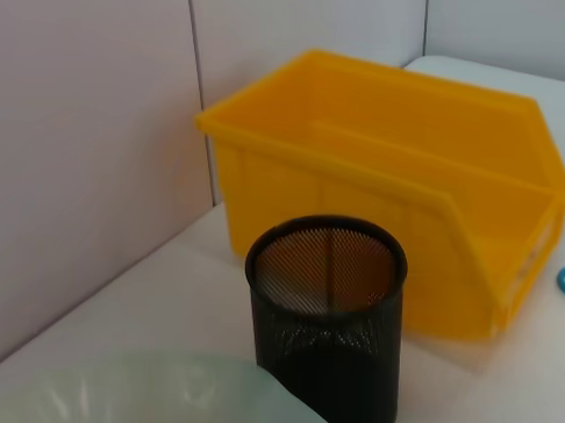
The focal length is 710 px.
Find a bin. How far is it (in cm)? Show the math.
Pixel: (445, 163)
Opposite edges: (215, 157), (559, 234)
Size in pixels = sqrt((559 - 215)^2 + (234 - 157)^2) = 353 px
True size ≈ 23.6 cm
Distance from the camera = focal length * true size / size in pixels = 710 * 23.6 / 353 = 47.5 cm
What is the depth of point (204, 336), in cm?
45.4
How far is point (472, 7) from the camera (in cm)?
81.5
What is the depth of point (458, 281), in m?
0.404
